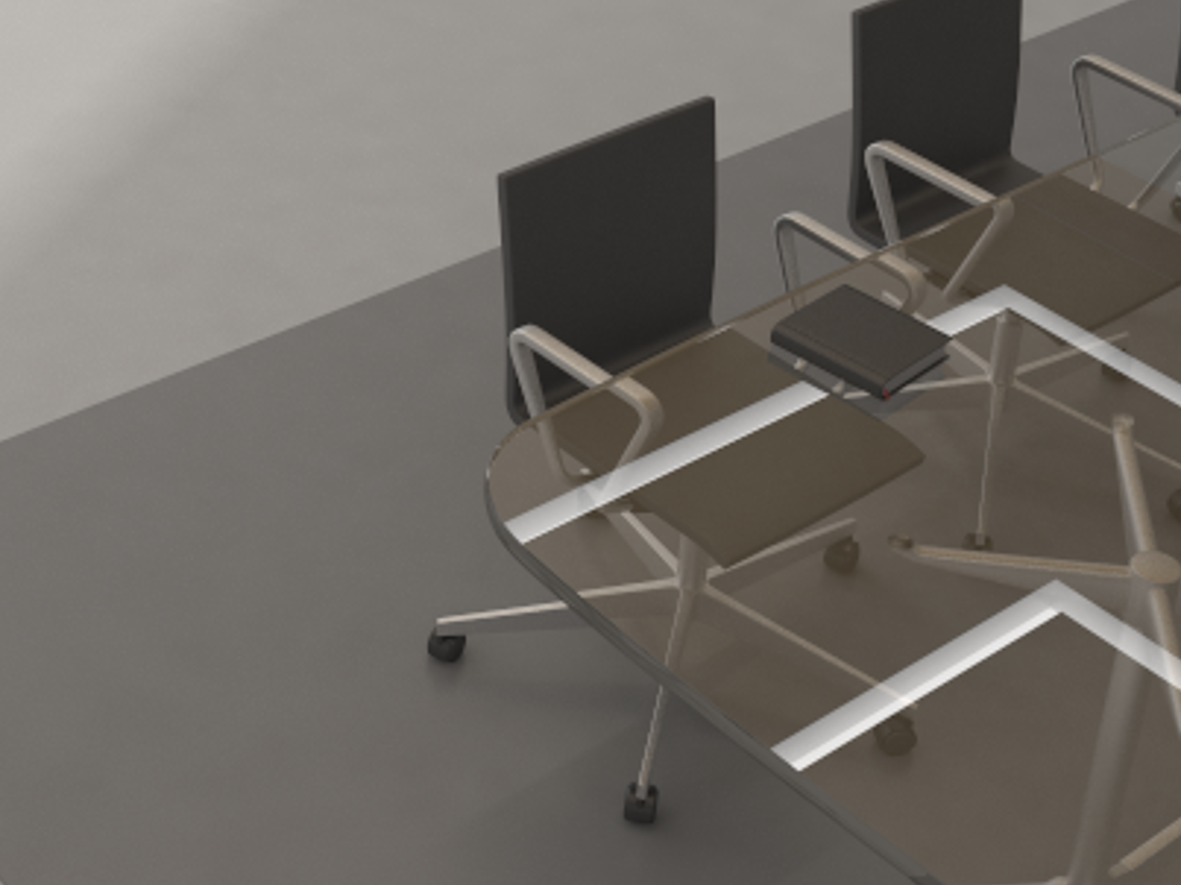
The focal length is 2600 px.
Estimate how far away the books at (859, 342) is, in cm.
345.1
